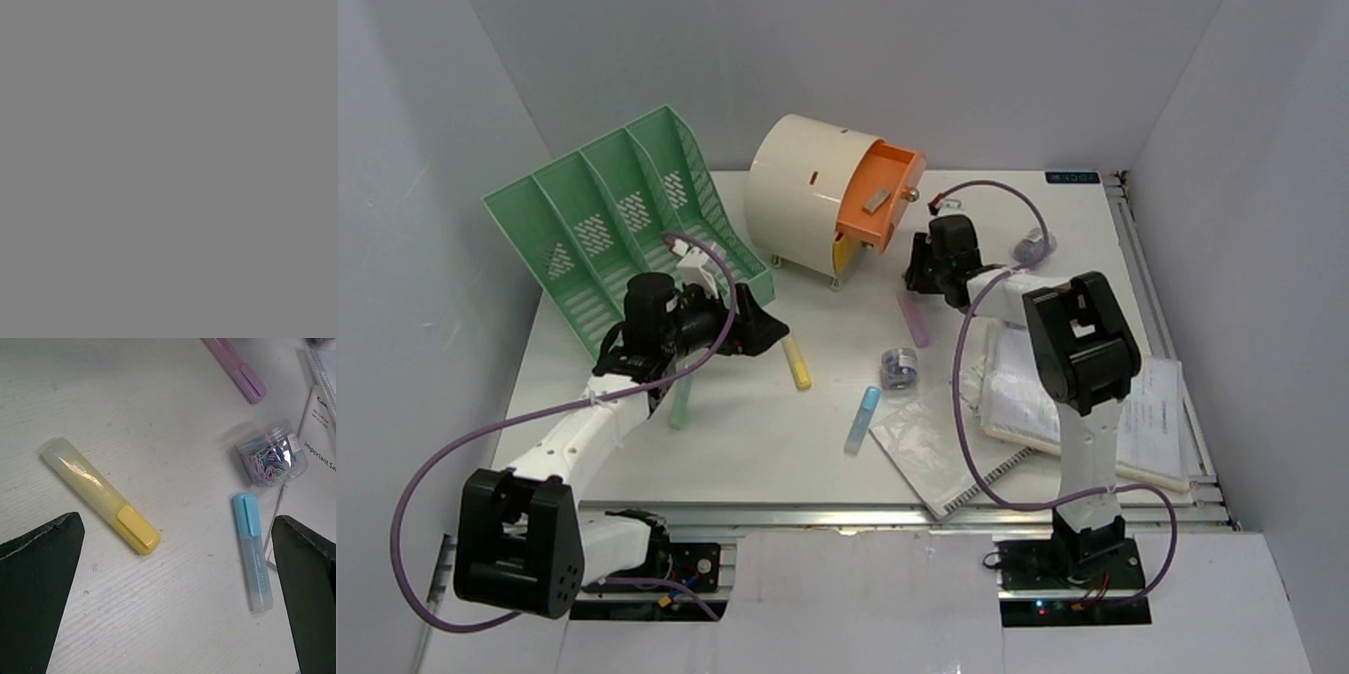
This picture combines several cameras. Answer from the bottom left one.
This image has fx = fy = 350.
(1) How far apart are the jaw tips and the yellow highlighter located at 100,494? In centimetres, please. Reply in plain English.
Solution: Around 14.2 centimetres, I'd say.
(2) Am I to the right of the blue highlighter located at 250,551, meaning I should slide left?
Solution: No
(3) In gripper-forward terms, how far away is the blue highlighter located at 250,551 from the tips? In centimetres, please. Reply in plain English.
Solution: That'd be 8.5 centimetres.
